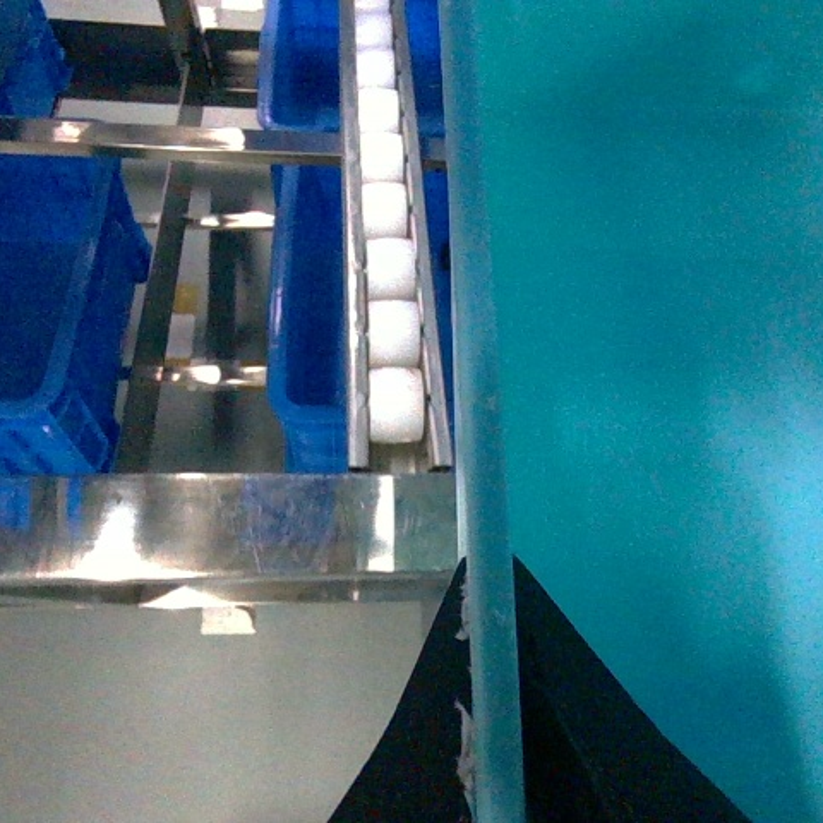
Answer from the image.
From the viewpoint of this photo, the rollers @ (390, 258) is 33 cm away.
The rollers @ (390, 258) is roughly 2 cm across.
